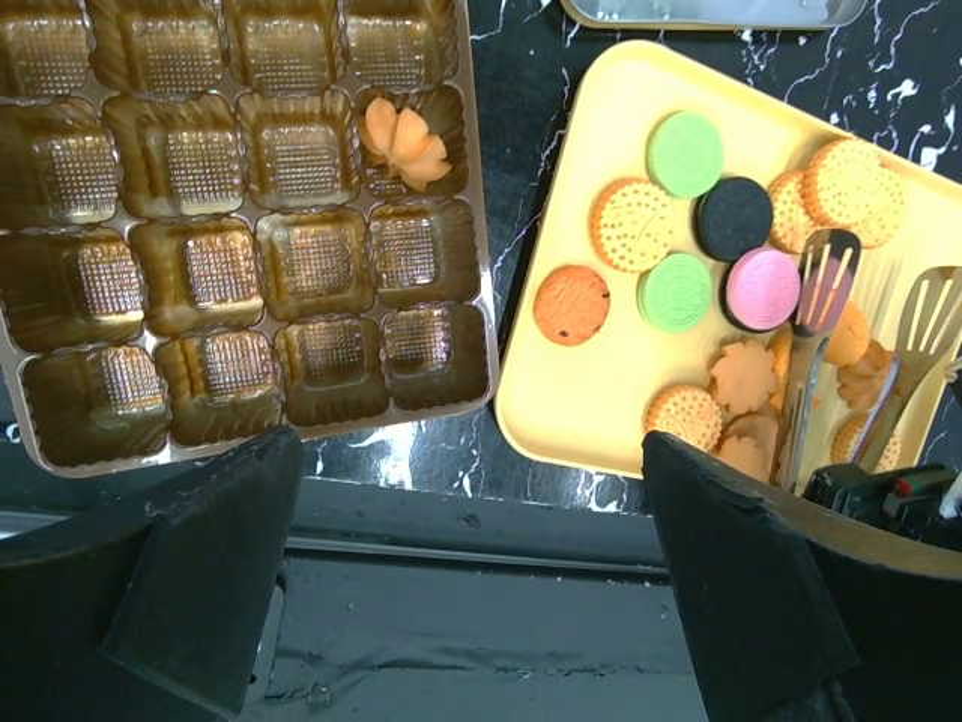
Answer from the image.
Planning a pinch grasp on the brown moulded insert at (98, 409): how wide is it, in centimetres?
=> ~5.6 cm.
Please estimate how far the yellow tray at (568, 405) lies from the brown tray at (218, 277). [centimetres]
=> ~18.9 cm.
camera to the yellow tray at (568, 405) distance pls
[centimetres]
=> ~32.6 cm.
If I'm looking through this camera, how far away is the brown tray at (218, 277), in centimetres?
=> ~26.0 cm.
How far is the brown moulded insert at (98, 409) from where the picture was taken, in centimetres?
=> ~24.9 cm.
